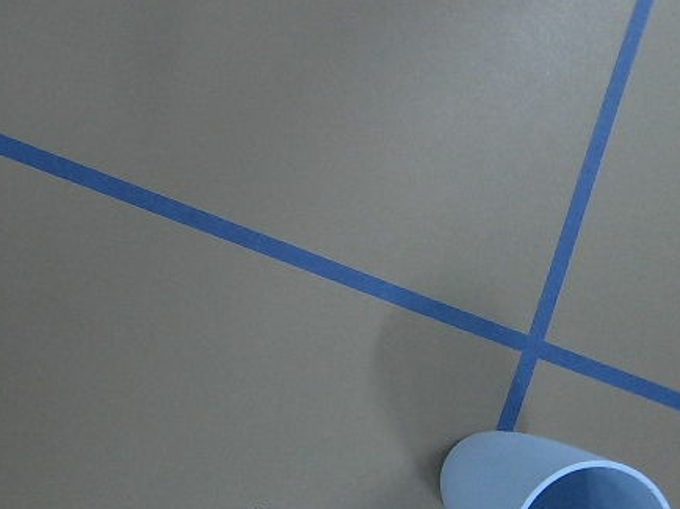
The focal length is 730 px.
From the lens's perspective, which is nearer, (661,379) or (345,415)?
(345,415)

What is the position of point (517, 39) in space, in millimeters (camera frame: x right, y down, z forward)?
(100, -121, 419)

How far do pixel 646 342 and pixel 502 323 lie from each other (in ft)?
0.293

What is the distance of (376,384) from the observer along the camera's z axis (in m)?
0.400

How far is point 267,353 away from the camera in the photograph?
0.386 m

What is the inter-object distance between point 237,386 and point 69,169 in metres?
0.142

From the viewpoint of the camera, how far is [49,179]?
0.361 meters

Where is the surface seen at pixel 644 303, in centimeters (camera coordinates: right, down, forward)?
(17.6, 2.8, 43.6)

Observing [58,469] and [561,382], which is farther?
[561,382]

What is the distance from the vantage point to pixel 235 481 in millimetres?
382

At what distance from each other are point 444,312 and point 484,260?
1.47 inches

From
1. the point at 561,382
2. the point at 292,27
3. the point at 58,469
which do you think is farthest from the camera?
the point at 561,382

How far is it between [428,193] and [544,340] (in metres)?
0.107

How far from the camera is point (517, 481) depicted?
0.322m

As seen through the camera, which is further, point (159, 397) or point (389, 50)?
point (389, 50)

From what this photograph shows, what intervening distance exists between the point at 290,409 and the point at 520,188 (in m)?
0.178

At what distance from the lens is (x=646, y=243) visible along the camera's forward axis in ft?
1.433

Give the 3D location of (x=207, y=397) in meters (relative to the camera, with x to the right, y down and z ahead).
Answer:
(-0.069, 0.075, 0.379)

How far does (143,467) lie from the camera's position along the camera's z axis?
371 mm

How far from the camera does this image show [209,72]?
38.0 centimetres

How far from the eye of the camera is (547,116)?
42.3cm

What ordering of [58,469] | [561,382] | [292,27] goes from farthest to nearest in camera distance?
[561,382] → [292,27] → [58,469]

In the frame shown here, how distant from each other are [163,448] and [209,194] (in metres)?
0.134
